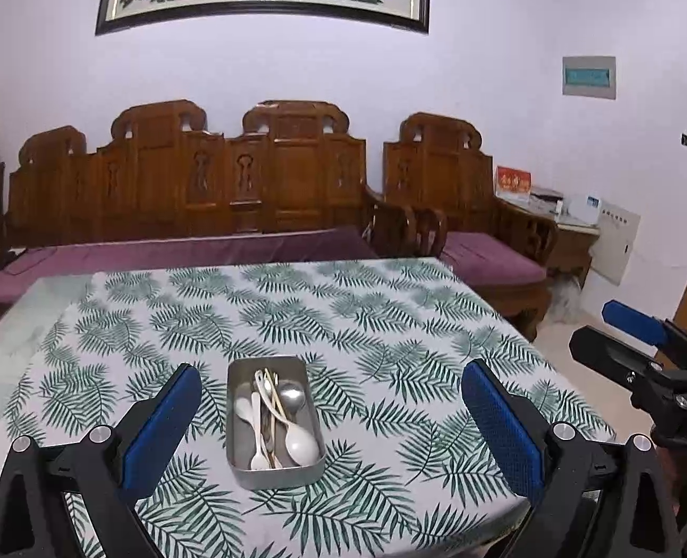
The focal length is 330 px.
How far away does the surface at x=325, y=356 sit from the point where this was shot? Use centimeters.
60.0 cm.
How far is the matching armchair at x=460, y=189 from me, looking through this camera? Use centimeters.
173.0 cm.
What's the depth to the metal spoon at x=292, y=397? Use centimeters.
47.0 cm.
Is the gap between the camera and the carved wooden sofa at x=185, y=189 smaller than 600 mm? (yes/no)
No.
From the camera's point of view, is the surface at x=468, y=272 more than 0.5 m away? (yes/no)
Yes.
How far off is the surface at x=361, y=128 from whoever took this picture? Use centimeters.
156.0 cm.
